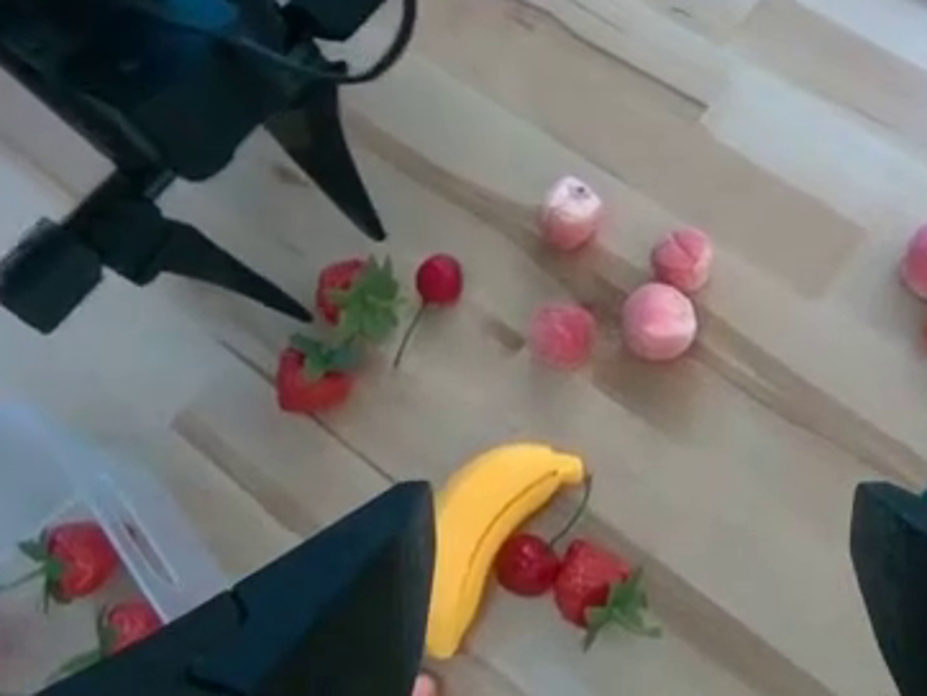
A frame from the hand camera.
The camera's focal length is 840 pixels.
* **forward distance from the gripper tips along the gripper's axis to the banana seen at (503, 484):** 202 mm
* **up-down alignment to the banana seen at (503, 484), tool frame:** down by 102 mm
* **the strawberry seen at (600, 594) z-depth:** 321 mm
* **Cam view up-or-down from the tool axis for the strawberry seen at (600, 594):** down
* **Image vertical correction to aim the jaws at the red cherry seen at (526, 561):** down
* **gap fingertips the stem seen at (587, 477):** 253 mm
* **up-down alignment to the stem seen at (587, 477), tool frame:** down by 112 mm
